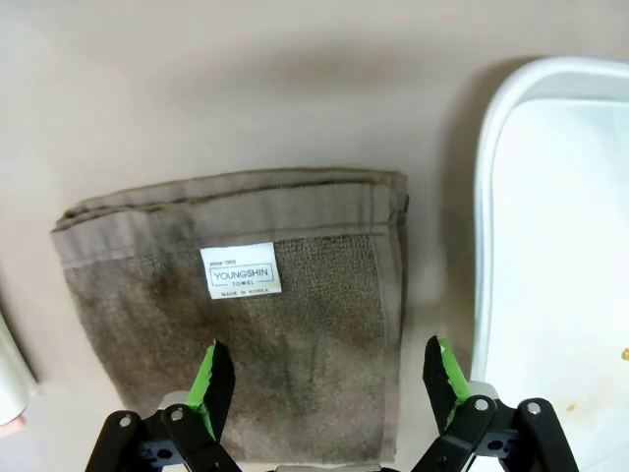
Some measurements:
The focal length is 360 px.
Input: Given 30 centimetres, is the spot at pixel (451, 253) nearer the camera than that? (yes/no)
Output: Yes.
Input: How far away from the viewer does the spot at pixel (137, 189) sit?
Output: Depth: 14.6 centimetres.
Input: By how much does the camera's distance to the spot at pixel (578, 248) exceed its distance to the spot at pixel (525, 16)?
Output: The spot at pixel (578, 248) is 3.2 centimetres farther back.
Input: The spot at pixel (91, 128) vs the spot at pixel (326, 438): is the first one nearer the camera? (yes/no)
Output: Yes.
